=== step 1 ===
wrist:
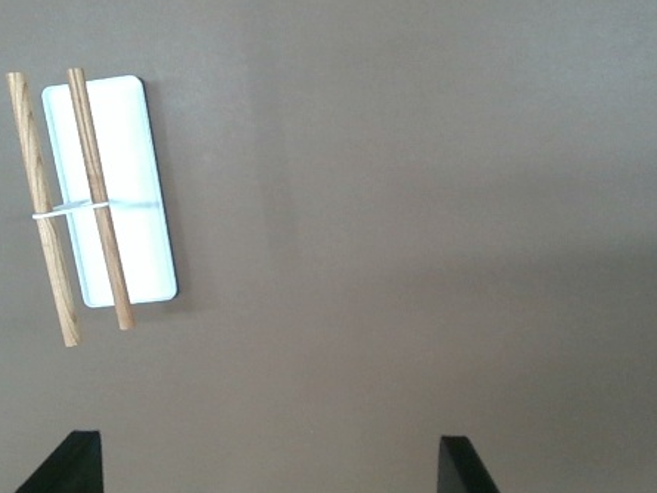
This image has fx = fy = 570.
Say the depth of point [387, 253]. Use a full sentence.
The z-distance from the camera to point [387, 253] is 0.622 m.

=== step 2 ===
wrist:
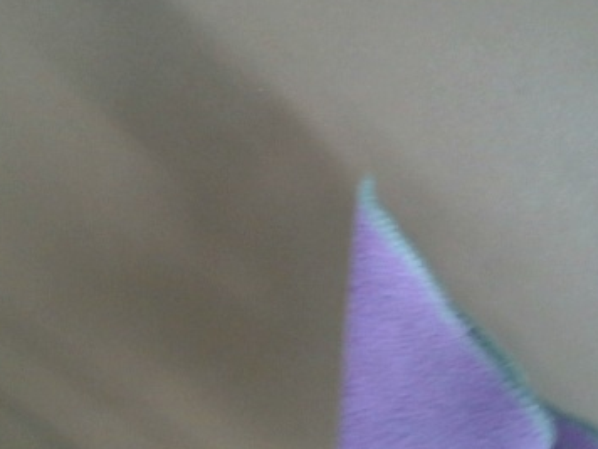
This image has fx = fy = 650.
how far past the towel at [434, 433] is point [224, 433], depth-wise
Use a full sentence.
The camera's distance to point [224, 433] is greater than its distance to the towel at [434, 433] by 0.382 m.

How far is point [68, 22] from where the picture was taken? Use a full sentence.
From where the picture was taken, point [68, 22] is about 0.479 m away.

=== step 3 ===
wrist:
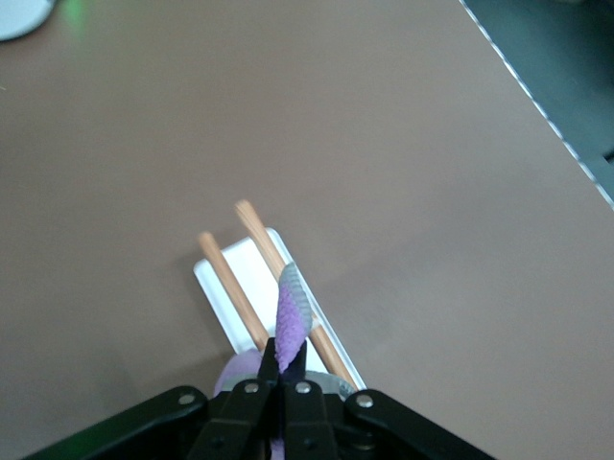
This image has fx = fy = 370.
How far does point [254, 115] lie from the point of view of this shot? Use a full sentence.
Seen from the camera, point [254, 115] lies at a depth of 0.500 m.

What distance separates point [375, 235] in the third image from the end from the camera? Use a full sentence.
By my estimate, point [375, 235] in the third image from the end is 0.618 m from the camera.

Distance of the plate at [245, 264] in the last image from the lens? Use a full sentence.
Seen from the camera, the plate at [245, 264] in the last image lies at a depth of 0.435 m.

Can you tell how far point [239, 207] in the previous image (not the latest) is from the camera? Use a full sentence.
The image puts point [239, 207] in the previous image (not the latest) at a depth of 0.530 m.

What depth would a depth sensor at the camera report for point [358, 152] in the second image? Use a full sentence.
Measured from the camera, point [358, 152] in the second image is 0.512 m away.

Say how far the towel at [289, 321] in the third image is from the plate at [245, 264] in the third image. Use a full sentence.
Taking depth into account, the towel at [289, 321] in the third image and the plate at [245, 264] in the third image are 0.302 m apart.

